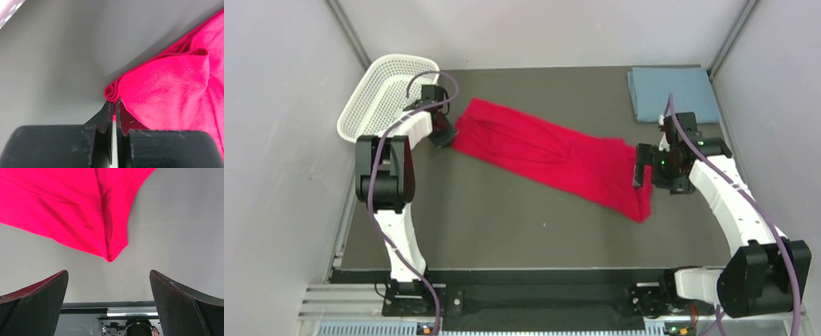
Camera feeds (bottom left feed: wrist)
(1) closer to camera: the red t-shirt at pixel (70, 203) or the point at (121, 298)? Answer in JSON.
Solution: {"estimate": "red t-shirt at pixel (70, 203)"}
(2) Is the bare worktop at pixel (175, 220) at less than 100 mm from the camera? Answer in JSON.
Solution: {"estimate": false}
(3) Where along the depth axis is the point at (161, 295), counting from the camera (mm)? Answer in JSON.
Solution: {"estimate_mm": 114}
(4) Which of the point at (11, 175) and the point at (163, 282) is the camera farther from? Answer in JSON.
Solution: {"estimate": "point at (11, 175)"}
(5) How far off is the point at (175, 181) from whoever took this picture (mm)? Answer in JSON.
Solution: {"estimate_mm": 199}
